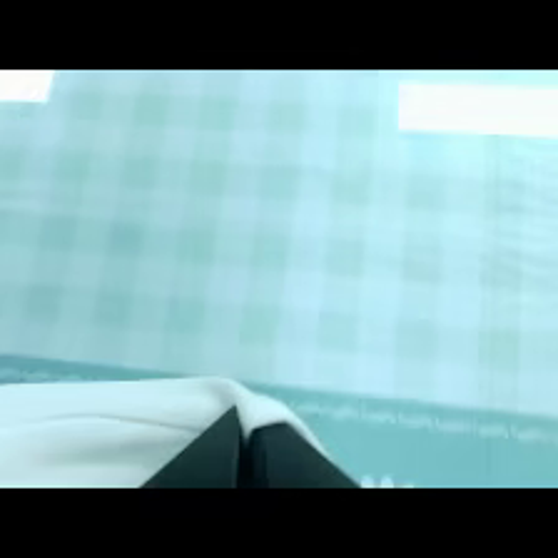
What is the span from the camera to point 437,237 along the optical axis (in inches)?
23.58

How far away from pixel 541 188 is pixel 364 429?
0.319 m

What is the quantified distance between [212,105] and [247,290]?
0.228 metres

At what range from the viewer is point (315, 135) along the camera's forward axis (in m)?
0.639

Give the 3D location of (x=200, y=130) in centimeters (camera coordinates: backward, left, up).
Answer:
(-65.9, 4.8, 20.7)

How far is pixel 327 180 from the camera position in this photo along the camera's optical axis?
62.9 cm

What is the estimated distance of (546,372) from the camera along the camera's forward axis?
0.556m

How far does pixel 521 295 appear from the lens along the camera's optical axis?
0.574m

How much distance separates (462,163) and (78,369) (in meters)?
0.465

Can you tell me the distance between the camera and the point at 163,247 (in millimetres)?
624

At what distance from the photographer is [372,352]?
572mm

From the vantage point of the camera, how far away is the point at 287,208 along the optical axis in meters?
0.624

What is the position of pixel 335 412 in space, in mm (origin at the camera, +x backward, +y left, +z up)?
(-561, -91, -101)

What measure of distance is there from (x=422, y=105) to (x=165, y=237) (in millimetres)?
321

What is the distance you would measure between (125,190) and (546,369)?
47.7 cm

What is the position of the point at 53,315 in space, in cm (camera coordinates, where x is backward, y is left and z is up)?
(-61.6, 20.4, -0.6)

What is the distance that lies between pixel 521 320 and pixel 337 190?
230 millimetres

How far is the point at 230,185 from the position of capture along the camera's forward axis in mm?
638
